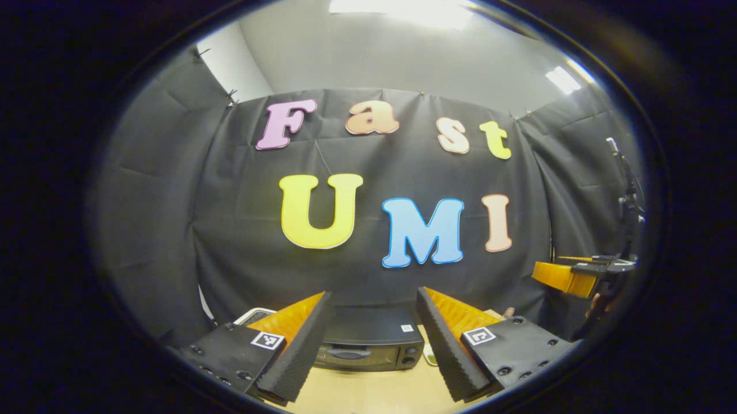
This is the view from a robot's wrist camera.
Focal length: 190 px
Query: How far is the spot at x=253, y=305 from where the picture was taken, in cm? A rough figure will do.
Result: Approx. 65 centimetres
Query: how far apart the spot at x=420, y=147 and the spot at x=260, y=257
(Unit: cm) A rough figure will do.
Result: Approx. 92 centimetres
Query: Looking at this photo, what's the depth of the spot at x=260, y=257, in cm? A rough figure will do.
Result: Approx. 68 centimetres
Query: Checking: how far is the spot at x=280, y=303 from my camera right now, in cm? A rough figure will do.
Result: Approx. 67 centimetres
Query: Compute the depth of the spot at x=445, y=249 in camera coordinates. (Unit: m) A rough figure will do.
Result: Approx. 0.75 metres
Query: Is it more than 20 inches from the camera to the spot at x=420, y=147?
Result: Yes
